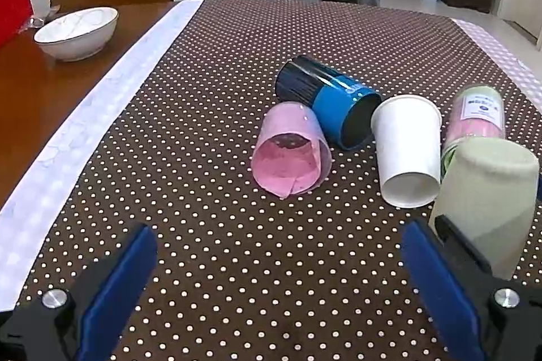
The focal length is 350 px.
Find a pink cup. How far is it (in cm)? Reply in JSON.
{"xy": [292, 157], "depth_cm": 29.5}
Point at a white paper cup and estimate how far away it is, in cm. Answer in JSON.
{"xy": [407, 150], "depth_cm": 28.1}
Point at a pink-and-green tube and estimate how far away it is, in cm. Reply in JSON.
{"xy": [473, 116], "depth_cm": 30.4}
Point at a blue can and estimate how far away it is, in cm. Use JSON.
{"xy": [328, 107], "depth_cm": 33.4}
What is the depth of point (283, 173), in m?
0.298
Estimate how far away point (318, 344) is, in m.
0.195
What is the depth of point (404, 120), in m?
0.300
